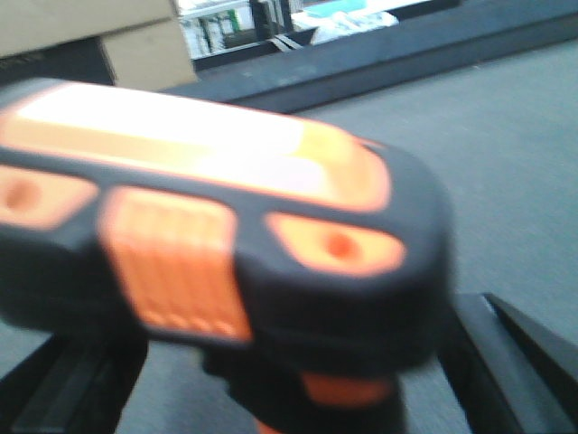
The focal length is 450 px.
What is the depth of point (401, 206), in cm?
7.9
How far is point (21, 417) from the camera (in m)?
0.073
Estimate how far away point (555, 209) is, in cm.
32.8
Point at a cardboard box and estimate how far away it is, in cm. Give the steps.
Pixel: (147, 56)
Edge pixels: (110, 66), (187, 49)
Span in the image = √((187 - 110)² + (66 - 49)²) = 79 px
Physical span ≈ 11.0 cm
Depth = focal length · physical span / span in the image = 450 · 11.0 / 79 = 62.7 cm
